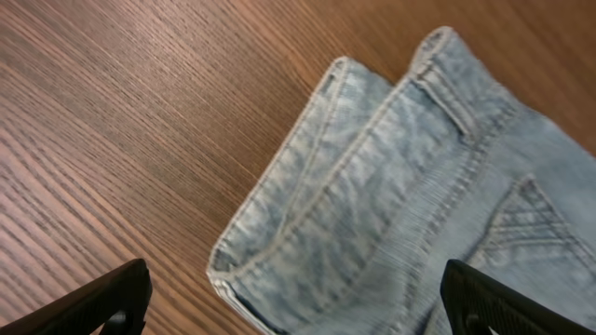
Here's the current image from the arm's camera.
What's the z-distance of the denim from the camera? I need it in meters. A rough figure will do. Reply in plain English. About 0.16 meters.
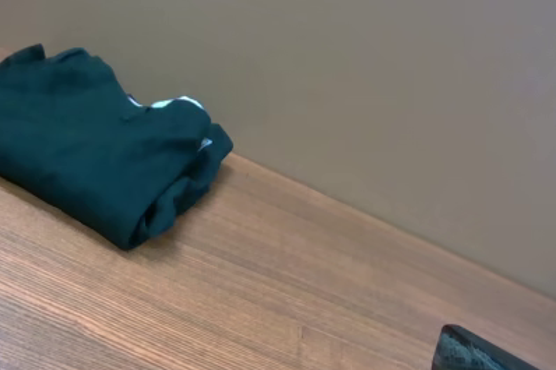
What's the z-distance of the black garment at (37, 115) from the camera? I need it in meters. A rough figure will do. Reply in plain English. About 0.43 meters.
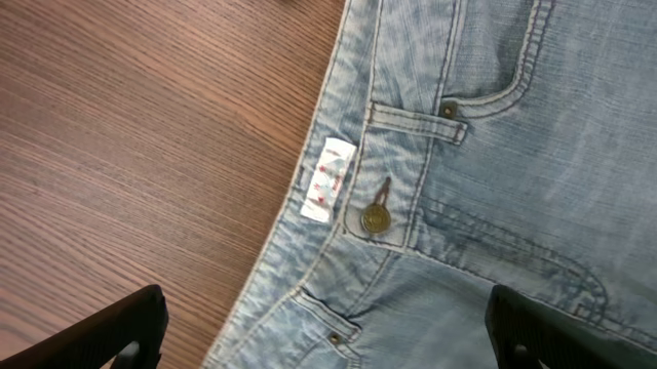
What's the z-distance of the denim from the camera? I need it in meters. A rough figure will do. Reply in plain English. About 0.20 meters.
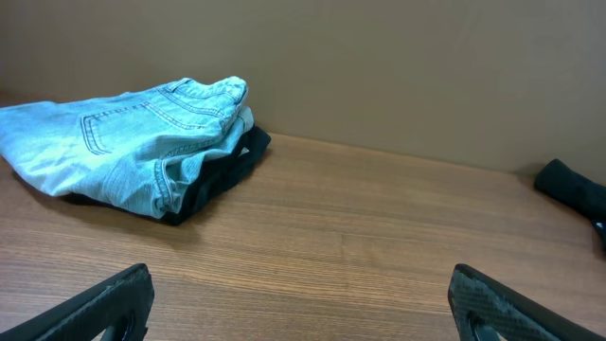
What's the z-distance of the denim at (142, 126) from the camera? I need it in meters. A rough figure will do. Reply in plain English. About 0.43 meters.
